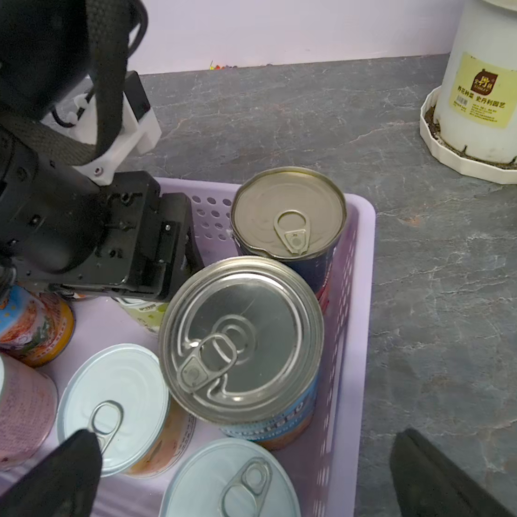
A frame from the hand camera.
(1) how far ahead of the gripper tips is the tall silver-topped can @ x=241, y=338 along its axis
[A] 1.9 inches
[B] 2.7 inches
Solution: B
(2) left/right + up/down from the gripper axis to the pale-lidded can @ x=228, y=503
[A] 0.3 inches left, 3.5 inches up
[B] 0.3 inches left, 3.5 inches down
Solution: B
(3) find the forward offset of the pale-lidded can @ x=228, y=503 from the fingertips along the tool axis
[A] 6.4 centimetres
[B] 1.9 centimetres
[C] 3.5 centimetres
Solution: C
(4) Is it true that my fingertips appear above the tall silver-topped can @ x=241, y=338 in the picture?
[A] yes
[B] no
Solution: B
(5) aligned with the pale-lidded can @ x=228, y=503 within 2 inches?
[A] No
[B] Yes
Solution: A
